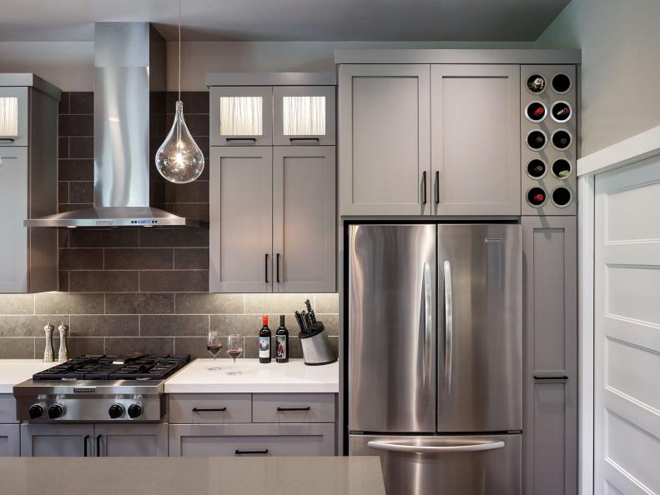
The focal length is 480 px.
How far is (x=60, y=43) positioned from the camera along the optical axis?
3.06 metres

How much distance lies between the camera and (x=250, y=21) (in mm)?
2764

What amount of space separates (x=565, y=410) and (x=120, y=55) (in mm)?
3077

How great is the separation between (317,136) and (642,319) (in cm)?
180

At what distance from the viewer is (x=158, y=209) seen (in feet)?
9.07

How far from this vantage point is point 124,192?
8.99ft

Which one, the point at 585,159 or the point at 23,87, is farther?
the point at 23,87

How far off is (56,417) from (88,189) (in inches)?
54.4

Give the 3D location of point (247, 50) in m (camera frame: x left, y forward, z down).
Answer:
(0.52, 3.07, -1.25)

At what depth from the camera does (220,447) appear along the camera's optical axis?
2455mm

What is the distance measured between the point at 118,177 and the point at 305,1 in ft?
4.63

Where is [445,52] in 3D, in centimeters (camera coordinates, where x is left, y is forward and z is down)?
(-58, 243, -98)

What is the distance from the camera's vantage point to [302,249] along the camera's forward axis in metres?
2.75

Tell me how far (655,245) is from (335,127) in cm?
165

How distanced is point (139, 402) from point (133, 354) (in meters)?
0.72

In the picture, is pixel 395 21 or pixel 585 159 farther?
pixel 395 21

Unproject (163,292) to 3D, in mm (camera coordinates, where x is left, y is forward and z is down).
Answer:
(1048, 3057, 282)

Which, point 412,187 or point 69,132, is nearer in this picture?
point 412,187

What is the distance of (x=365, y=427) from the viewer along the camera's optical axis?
236cm

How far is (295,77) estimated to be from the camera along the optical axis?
2.74 metres

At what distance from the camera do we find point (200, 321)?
307 centimetres
